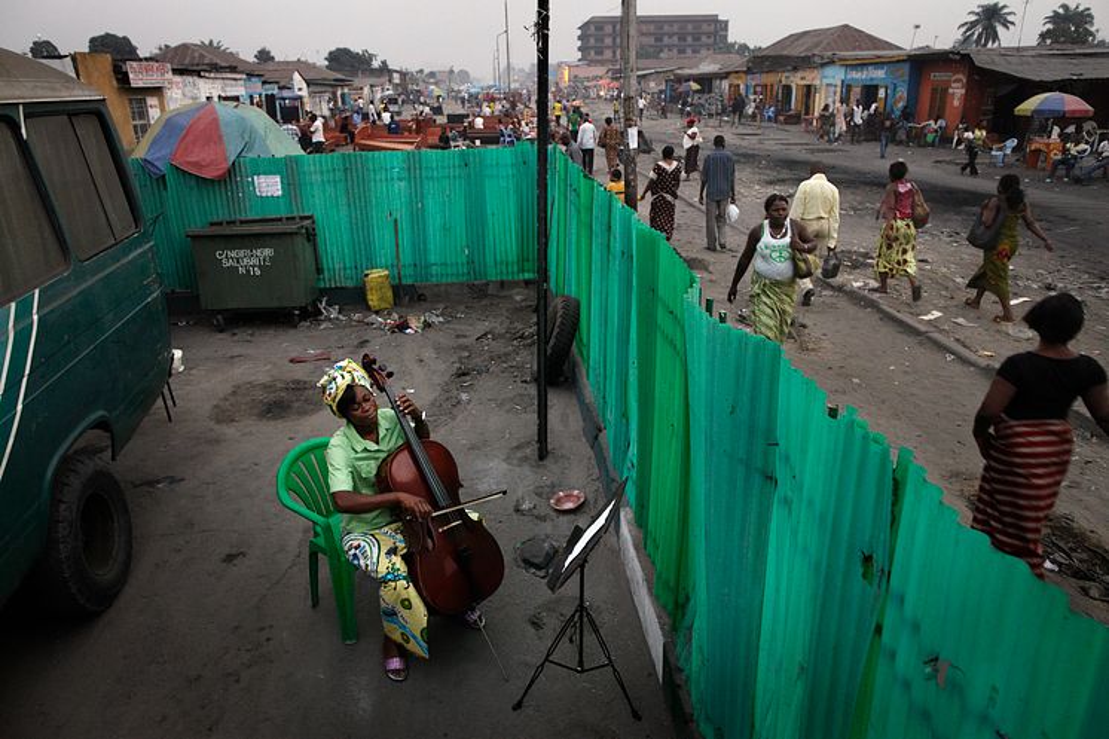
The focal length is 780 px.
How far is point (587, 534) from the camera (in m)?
3.031
